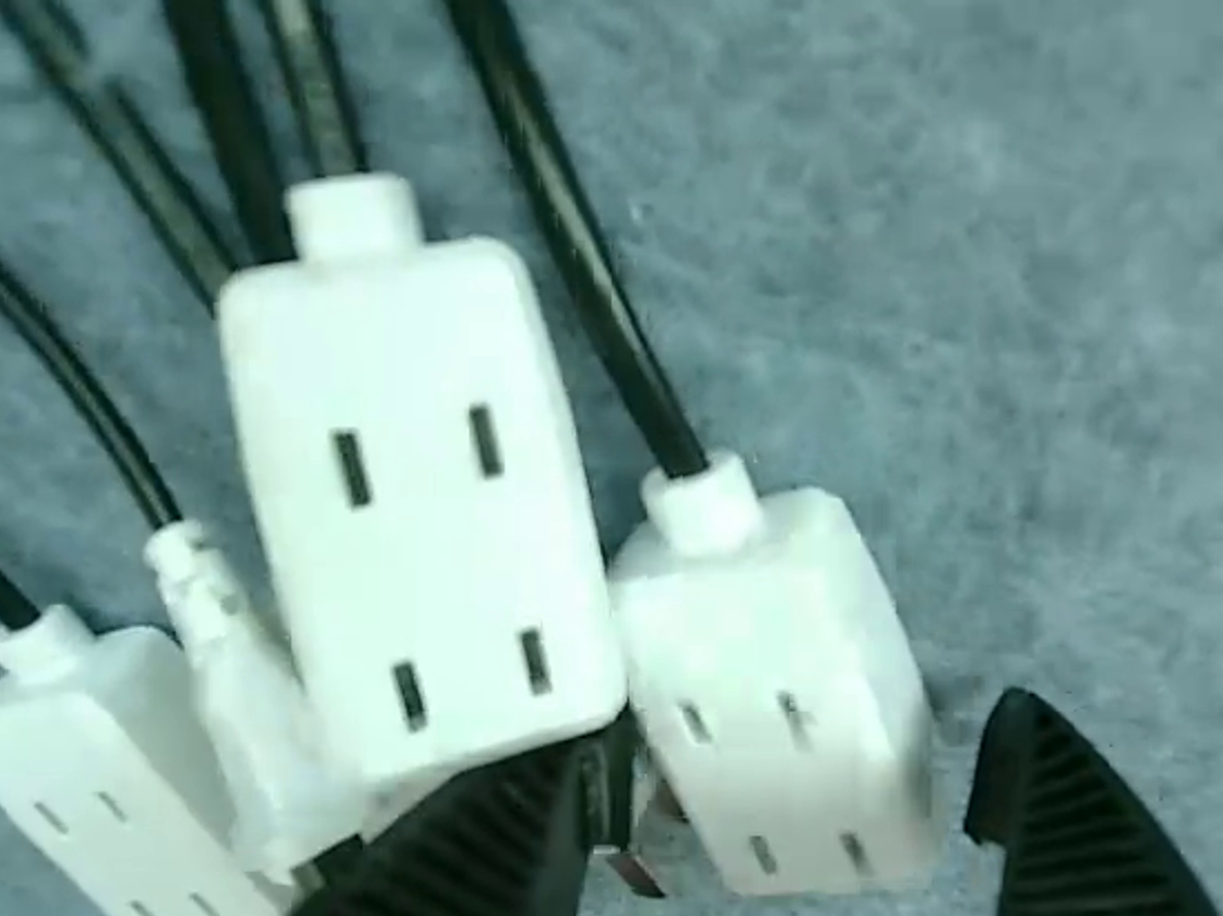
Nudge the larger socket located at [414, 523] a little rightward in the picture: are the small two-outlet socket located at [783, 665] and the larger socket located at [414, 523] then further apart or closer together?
closer together
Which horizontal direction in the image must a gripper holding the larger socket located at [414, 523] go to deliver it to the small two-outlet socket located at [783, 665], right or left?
right
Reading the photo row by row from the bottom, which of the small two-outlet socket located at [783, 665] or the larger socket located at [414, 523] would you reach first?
the small two-outlet socket
